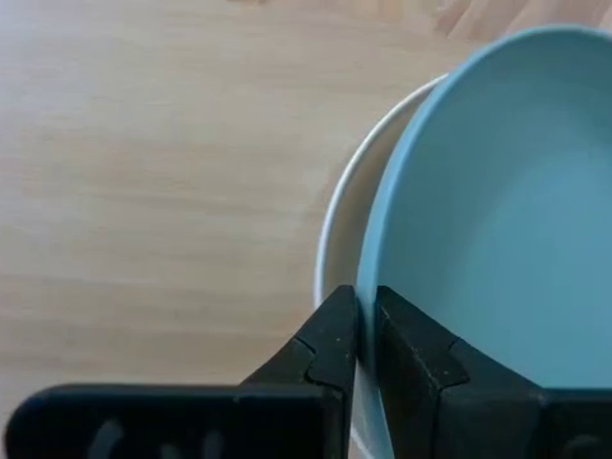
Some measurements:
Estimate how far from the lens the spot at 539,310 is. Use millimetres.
Looks like 149mm.
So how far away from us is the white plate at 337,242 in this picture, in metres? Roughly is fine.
It's about 0.16m away.
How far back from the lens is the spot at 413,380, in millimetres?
The camera is 68mm from the spot at 413,380.
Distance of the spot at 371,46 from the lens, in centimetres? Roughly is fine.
It's roughly 17cm from the lens.
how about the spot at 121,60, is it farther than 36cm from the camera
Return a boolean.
false
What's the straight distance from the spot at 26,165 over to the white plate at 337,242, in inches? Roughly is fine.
I get 4in.
